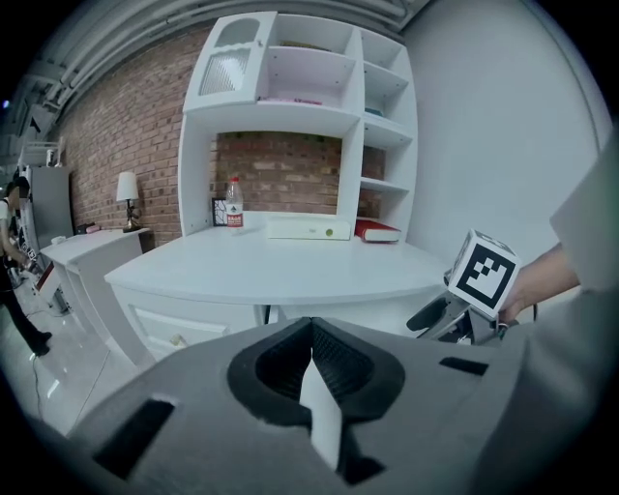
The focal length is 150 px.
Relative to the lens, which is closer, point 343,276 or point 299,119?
point 343,276

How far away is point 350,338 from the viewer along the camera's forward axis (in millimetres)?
72

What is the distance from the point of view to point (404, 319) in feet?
1.05

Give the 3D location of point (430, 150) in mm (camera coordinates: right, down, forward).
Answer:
(807, -643, 698)

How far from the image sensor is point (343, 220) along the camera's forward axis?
23.98 inches

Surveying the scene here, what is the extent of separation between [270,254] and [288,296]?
188mm

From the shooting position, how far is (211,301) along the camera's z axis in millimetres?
210

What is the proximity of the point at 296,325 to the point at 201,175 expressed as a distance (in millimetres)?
803

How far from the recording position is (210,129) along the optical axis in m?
0.52

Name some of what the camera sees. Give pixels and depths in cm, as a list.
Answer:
- bottle (234, 205): 50.3 cm

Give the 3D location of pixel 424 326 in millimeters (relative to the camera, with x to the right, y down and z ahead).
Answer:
(208, 145, 206)

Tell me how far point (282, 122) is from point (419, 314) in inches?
32.44

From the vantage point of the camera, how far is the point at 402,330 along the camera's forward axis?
0.32m

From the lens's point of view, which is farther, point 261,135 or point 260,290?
point 261,135

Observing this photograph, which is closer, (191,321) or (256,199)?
(191,321)

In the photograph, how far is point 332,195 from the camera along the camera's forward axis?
83.5cm

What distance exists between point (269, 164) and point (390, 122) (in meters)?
0.63

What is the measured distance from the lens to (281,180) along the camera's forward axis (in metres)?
0.77
